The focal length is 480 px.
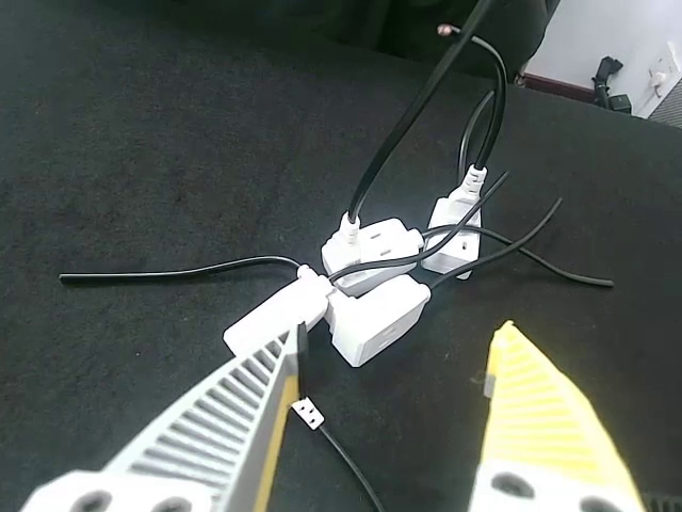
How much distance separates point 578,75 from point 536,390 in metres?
1.528

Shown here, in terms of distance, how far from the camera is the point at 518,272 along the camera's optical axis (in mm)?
295

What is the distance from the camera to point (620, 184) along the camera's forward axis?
35.9cm

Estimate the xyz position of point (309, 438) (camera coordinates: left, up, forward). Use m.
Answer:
(0.009, -0.086, 0.221)

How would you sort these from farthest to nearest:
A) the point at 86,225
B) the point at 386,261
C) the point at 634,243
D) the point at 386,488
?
the point at 634,243, the point at 86,225, the point at 386,261, the point at 386,488

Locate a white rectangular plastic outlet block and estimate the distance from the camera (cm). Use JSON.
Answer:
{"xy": [378, 319], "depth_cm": 23.1}

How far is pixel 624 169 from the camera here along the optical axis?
370 millimetres

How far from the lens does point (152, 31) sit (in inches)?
15.19

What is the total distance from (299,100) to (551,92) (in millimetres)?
1322

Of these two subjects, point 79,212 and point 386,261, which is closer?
point 386,261

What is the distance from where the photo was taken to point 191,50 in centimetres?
37.9

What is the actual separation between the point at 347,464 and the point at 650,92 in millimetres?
1289

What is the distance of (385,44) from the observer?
43.4cm

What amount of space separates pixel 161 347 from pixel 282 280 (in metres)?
0.071

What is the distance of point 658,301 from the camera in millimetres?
298

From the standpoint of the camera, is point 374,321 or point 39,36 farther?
point 39,36

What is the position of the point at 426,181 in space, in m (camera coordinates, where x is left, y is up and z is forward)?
(-0.066, 0.047, 0.330)

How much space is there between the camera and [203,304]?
0.252m
